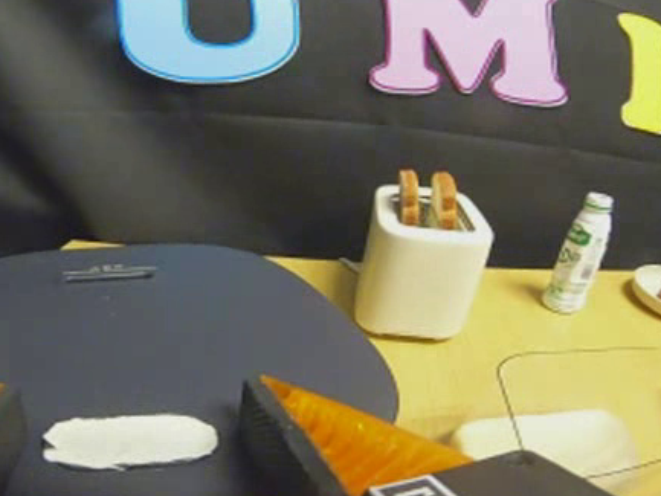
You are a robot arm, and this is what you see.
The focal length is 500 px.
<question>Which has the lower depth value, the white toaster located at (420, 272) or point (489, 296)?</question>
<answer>white toaster located at (420, 272)</answer>
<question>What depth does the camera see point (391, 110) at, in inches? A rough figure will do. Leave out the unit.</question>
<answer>30</answer>
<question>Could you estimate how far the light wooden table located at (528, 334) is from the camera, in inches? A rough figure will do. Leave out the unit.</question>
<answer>23</answer>
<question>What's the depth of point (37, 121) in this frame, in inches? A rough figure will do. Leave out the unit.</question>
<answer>27</answer>
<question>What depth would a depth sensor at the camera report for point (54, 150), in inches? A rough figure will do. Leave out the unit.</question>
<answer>28</answer>
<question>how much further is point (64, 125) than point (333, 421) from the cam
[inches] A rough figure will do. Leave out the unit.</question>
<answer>22</answer>
